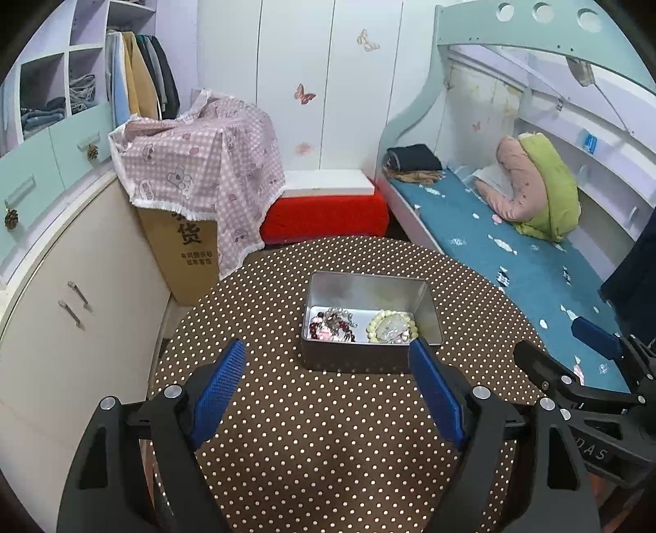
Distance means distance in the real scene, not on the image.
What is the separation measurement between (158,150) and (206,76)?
79.5cm

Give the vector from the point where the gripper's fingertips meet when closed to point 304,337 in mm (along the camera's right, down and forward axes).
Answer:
(-24, 26, 107)

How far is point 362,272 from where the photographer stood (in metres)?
0.41

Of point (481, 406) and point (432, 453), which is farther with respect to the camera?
point (432, 453)

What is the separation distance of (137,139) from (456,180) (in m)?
1.85

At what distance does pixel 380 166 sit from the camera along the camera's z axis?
1.57 metres

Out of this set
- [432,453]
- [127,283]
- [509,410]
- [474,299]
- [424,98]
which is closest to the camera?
[509,410]

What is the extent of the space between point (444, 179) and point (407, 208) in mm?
545

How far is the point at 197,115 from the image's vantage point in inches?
40.25

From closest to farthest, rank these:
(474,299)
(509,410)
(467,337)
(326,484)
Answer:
(509,410) → (326,484) → (467,337) → (474,299)

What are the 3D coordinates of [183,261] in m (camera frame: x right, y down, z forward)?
(-0.662, -0.060, 1.015)

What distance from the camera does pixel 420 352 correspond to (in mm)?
100

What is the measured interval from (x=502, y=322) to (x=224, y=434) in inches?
16.74

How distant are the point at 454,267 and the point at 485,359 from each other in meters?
0.19

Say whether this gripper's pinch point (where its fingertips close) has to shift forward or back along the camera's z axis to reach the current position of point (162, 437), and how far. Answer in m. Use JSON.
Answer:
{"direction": "back", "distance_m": 0.082}

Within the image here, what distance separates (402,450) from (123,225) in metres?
1.07

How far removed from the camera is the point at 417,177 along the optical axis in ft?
4.54

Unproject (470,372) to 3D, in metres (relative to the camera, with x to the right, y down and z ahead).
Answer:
(0.186, 0.129, 0.279)

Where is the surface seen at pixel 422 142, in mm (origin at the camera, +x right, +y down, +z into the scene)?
(647, -918, 1506)

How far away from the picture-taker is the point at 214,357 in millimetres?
282

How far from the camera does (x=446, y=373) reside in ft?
0.27

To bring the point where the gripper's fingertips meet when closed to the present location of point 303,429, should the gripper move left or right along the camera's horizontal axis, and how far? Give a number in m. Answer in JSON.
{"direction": "left", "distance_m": 0.027}

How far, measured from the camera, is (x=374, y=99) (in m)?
1.29

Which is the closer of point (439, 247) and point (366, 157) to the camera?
point (439, 247)

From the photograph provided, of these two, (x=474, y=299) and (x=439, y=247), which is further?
(x=439, y=247)

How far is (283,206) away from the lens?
1310 millimetres

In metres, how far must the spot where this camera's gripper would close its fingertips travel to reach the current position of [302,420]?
0.16
